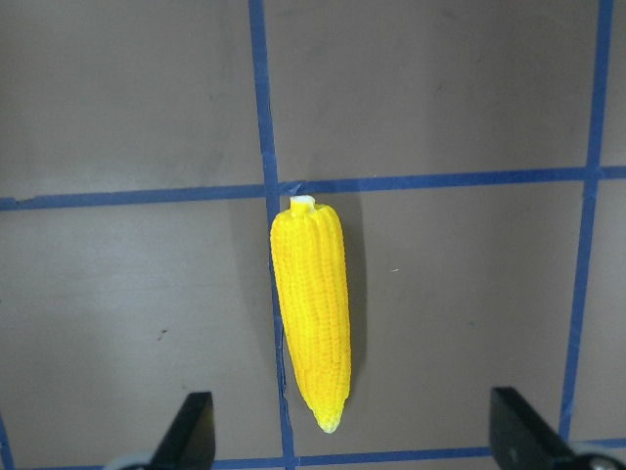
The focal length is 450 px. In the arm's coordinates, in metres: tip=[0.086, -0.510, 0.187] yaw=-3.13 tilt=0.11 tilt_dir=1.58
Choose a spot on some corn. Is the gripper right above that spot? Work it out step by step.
Corn: pixel (314, 314)
Going straight down, the gripper lands at: (333, 277)
Offset right in the picture: about -0.013 m
Offset up in the picture: about -0.025 m
Picture right, in the arm's axes = (cos(yaw), sin(yaw)) = (cos(-3.13), sin(-3.13)) = (-1.000, -0.012)
Picture up, in the arm's axes = (-sin(yaw), cos(yaw)) = (0.012, -1.000)
Move = offset right * picture right + offset up * picture up = -0.013 * (-1.000, -0.012) + (-0.025) * (0.012, -1.000) = (0.013, 0.025) m
New position = tip + move = (0.086, -0.510) + (0.013, 0.025) = (0.099, -0.485) m
Length of the move = sqrt(0.013^2 + 0.025^2) = 0.028 m
Lined up (within 0.02 m)? 0.028 >= 0.02, so no
